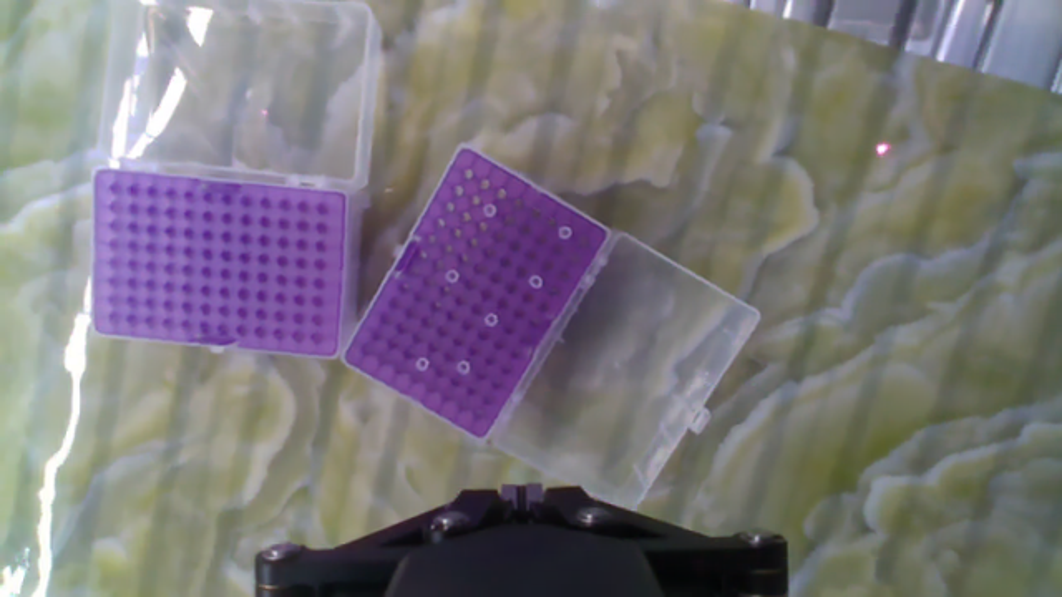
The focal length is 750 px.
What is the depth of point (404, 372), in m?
0.363
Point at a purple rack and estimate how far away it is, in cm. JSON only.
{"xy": [477, 292], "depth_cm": 35.5}
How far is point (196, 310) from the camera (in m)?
0.361
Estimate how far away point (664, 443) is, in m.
0.407
